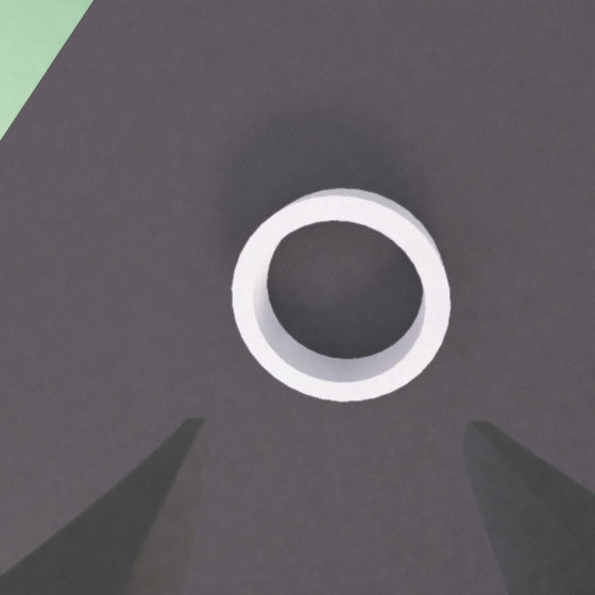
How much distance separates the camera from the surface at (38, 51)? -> roughly 38.3 inches
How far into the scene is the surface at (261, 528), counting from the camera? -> roughly 11.5 inches
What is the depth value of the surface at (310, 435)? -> roughly 10.3 inches
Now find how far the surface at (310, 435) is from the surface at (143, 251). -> roughly 5.3 inches
